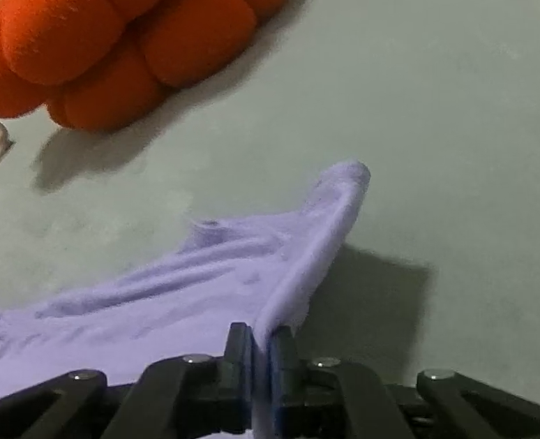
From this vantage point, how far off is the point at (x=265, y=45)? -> 21.0 in.
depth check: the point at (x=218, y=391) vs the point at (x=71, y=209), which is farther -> The point at (x=71, y=209), by depth.
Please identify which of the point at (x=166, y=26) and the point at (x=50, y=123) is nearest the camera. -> The nearer one is the point at (x=166, y=26).
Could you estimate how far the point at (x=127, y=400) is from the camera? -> Close to 3.1 in.
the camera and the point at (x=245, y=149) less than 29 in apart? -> yes
